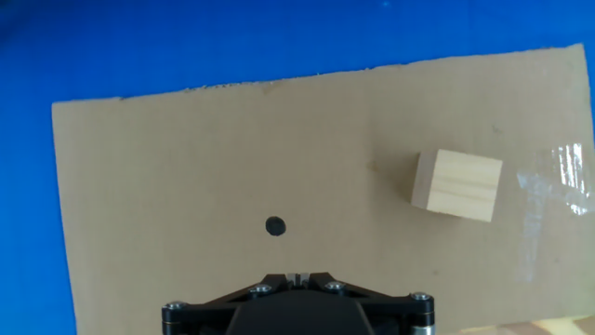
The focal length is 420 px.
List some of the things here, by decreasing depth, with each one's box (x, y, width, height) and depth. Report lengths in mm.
1. black disc: [266, 217, 20, 19]; 455 mm
2. wooden block: [412, 150, 90, 71]; 392 mm

